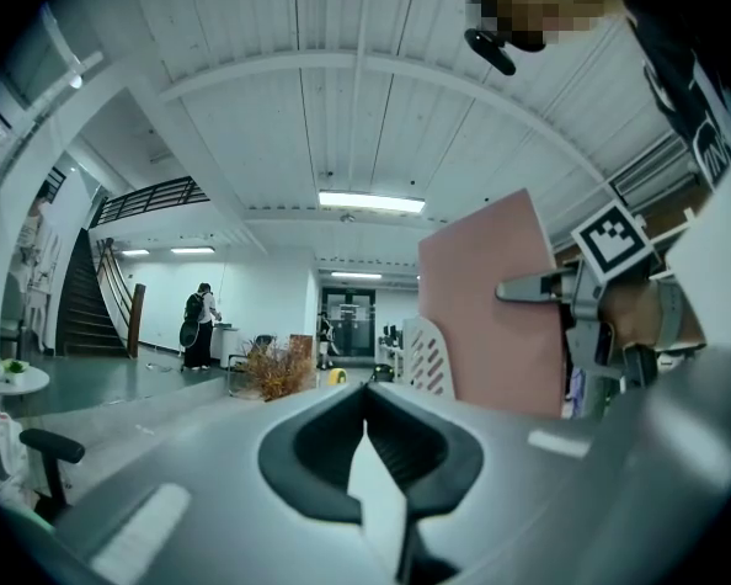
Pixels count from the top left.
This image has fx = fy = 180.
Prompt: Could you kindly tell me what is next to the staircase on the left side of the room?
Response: A railing runs alongside the staircase.

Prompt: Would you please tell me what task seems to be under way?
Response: A gripper seems to be holding or handling a flat, pinkish, folder-like object.

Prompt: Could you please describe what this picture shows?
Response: This is a wide-angle view of a bright indoor space with a white ceiling, a staircase, a few people in the background, and a gripper with a square black-and-white marker beside a flat pinkish object.

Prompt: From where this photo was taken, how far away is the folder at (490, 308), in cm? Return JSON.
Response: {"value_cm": 23}

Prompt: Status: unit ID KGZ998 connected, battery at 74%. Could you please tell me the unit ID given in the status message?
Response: The unit ID is KGZ998.

